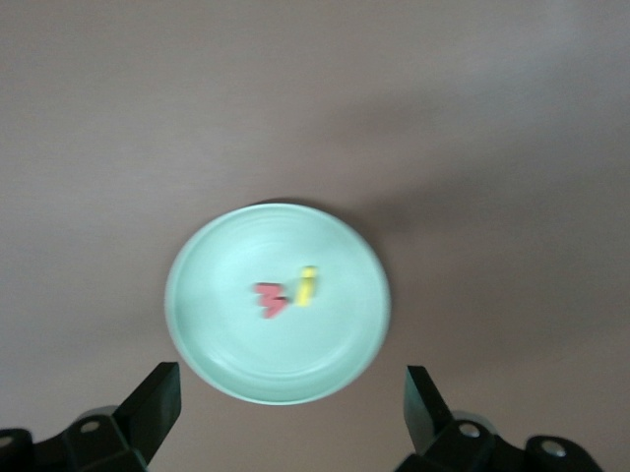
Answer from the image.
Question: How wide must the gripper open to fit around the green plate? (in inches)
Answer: 8.0

